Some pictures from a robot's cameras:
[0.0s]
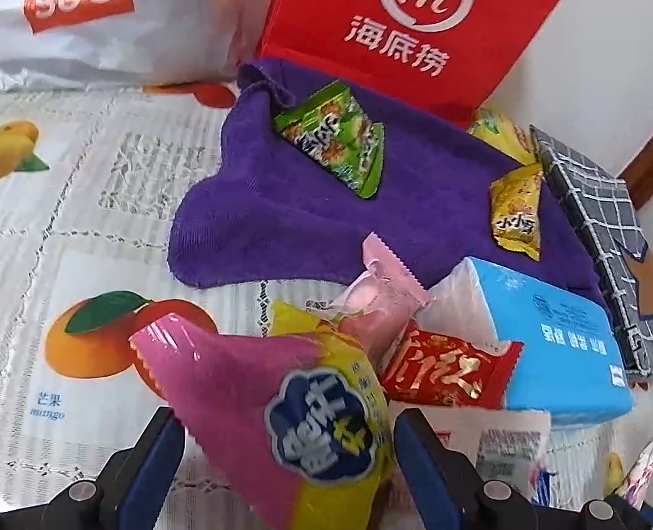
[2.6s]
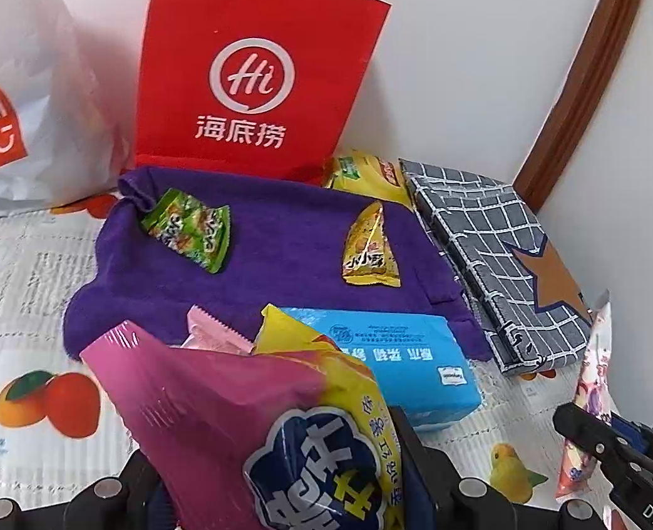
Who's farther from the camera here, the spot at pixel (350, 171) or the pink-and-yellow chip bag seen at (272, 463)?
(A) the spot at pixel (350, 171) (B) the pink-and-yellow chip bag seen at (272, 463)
(A)
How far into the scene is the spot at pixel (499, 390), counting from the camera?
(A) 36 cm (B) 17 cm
(A)
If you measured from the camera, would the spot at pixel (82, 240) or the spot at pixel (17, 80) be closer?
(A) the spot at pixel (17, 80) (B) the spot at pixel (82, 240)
(A)
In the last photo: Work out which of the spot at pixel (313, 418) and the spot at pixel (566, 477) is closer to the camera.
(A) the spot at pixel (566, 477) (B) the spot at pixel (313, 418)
(B)
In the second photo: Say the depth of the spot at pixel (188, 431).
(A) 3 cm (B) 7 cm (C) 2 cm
(B)
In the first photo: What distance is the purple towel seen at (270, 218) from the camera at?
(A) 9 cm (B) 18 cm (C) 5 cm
(B)
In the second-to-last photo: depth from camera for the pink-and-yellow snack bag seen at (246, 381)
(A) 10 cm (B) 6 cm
(A)
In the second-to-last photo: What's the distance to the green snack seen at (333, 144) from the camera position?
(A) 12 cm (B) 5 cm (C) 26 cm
(C)
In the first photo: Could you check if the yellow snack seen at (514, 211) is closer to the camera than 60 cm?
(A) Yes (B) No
(A)
